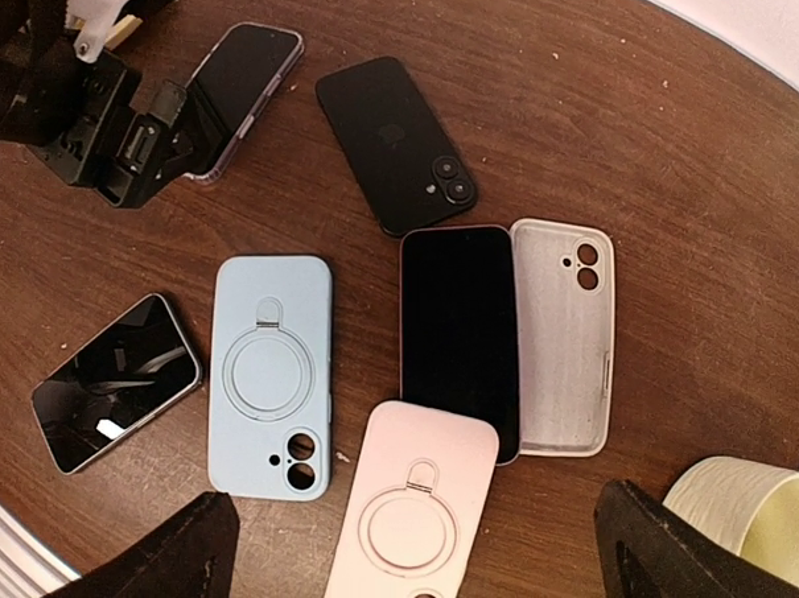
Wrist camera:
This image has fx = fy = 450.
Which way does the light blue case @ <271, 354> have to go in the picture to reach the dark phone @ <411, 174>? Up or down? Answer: up
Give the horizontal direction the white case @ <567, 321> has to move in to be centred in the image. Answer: left
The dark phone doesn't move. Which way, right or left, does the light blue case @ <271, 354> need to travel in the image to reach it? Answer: right
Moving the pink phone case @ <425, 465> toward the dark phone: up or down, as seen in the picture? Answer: up
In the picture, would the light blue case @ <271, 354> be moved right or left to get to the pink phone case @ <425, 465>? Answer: right
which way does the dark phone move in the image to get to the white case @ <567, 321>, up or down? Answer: down
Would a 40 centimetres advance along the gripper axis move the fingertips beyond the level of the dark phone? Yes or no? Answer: yes
